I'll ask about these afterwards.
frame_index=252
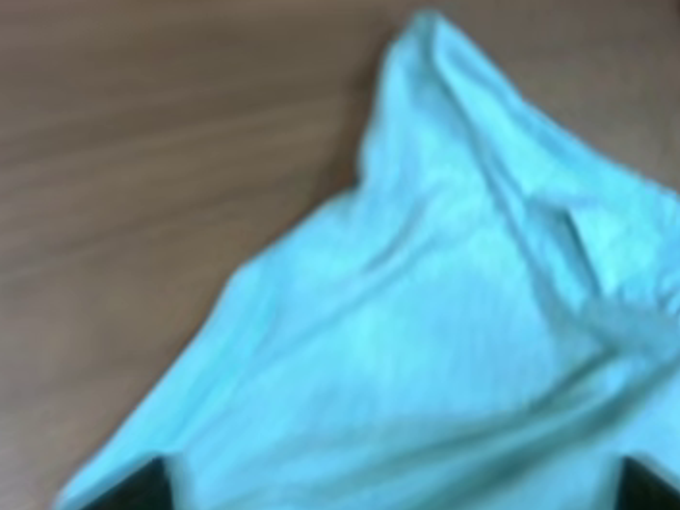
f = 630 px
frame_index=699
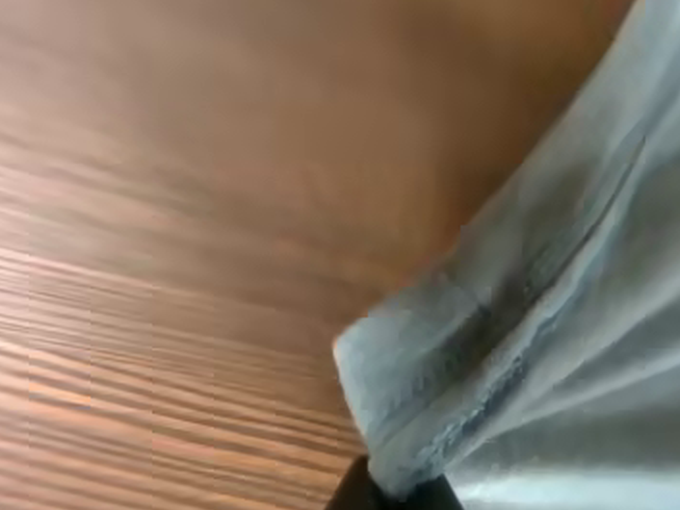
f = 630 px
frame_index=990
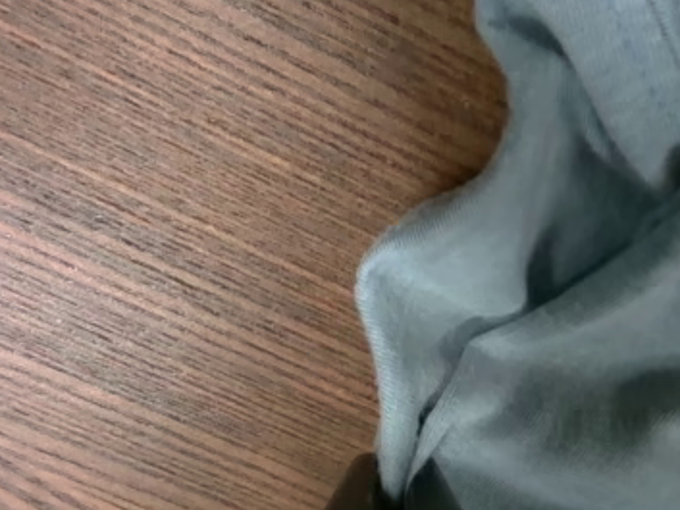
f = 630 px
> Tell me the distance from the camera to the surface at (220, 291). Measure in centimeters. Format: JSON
{"value_cm": 10.5}
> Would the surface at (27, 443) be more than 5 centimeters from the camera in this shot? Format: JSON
{"value": true}
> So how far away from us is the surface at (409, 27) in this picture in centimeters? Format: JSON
{"value_cm": 8.8}
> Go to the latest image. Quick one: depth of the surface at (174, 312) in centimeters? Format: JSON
{"value_cm": 10.7}
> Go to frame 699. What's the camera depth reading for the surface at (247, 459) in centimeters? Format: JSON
{"value_cm": 20.2}
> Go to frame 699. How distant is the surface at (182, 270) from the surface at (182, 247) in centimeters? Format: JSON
{"value_cm": 0.7}
